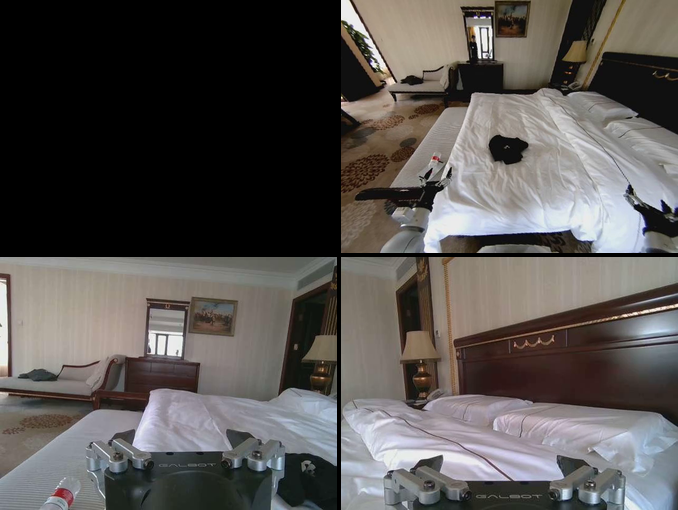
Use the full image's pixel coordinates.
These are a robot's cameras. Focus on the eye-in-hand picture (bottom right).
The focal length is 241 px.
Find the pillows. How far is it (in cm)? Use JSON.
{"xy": [541, 415], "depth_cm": 110.0}
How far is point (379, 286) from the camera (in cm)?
344.4
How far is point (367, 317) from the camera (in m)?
3.38
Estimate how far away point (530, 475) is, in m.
0.49
